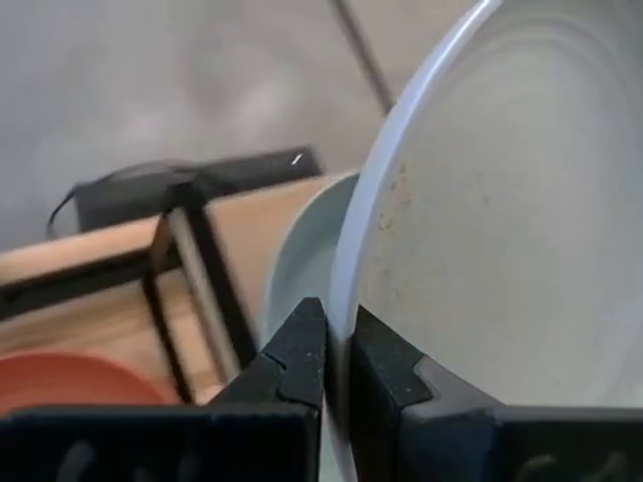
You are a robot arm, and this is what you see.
- camera-nearest of pixel (x=295, y=56) and pixel (x=178, y=117): Pixel (x=178, y=117).
- estimated depth of pixel (x=291, y=320): 91 mm.
- which farther pixel (x=209, y=67) vs pixel (x=421, y=273): Pixel (x=209, y=67).
- pixel (x=485, y=312) camera distance: 146 mm.
- range to pixel (x=374, y=324): 89 mm.
